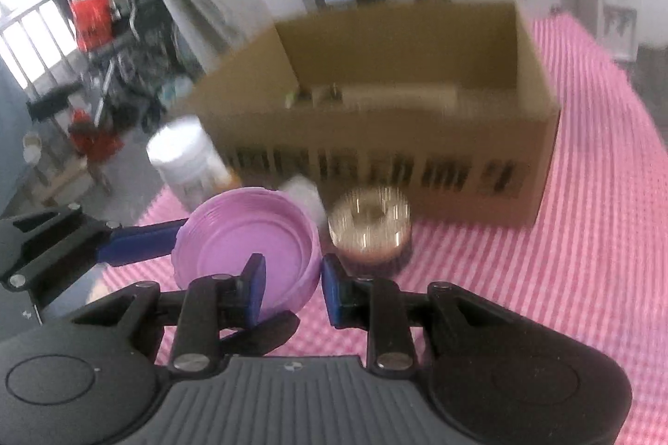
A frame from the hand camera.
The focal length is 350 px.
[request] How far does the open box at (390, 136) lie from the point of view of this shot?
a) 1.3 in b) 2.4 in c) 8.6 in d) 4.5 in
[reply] c
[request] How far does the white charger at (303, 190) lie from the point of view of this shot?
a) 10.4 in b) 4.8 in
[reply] a
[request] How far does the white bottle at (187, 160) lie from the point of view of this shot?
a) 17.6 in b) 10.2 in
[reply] b
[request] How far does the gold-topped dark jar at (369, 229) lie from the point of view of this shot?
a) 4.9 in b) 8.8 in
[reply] b
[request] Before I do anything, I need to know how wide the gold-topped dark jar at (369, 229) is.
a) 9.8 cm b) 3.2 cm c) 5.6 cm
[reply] c
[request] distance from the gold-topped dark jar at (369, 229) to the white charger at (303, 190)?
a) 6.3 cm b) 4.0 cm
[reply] a
